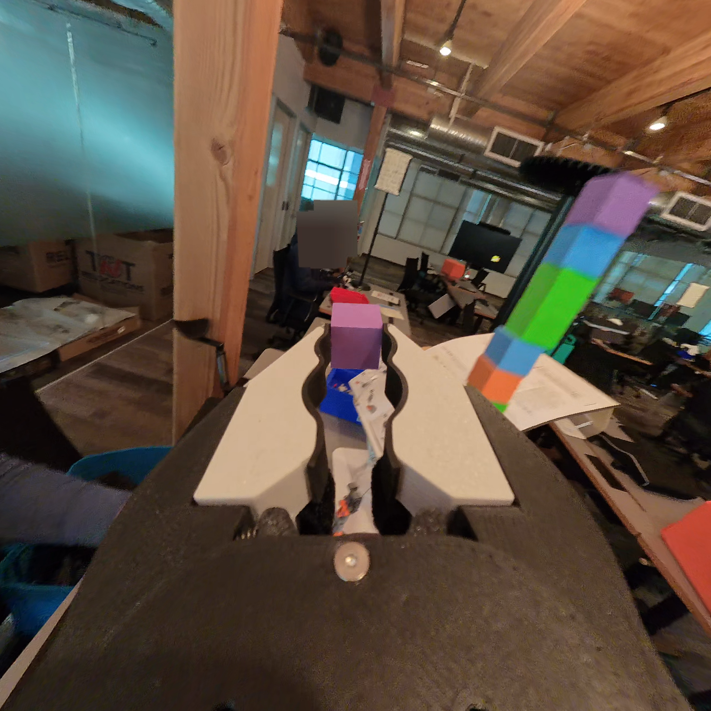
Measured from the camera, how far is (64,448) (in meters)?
0.863

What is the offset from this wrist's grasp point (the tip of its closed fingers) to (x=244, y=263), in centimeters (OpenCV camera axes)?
(-37.4, -29.3, 84.9)

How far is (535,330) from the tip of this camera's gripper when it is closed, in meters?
0.130

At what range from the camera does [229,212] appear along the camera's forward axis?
833 millimetres

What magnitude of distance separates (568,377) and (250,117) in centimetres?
97.7

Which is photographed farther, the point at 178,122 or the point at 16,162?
the point at 16,162

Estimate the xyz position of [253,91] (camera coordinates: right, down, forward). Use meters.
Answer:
(-0.255, -0.661, 0.747)

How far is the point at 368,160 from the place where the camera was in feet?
15.762

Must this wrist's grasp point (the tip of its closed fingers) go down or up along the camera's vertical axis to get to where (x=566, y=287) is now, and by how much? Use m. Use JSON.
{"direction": "up", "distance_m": 0.028}

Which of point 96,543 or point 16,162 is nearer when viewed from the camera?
point 96,543

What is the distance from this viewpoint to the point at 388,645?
4.1 centimetres

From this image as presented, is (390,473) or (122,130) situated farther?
(122,130)

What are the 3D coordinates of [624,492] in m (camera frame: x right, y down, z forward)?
(1.485, 0.754, 1.644)

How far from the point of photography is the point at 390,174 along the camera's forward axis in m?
2.667

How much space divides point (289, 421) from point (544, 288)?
0.632ft

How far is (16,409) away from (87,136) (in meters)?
1.889

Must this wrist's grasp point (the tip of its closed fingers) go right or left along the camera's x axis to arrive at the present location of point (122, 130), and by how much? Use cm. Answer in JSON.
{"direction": "left", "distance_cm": 152.3}

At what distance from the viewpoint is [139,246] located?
2641 mm

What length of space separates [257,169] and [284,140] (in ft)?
15.786

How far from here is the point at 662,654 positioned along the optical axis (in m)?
1.618

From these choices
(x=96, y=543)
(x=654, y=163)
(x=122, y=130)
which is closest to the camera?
(x=96, y=543)

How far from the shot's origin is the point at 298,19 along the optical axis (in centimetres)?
352.1

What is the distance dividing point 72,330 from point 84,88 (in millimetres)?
1513

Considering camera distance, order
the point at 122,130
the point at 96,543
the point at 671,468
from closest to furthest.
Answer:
the point at 96,543 < the point at 671,468 < the point at 122,130

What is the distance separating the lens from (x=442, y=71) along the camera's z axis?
410.9 centimetres

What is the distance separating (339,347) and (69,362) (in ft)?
9.417

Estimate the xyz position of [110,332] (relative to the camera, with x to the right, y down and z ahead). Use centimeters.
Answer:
(-198.2, -18.5, 241.7)
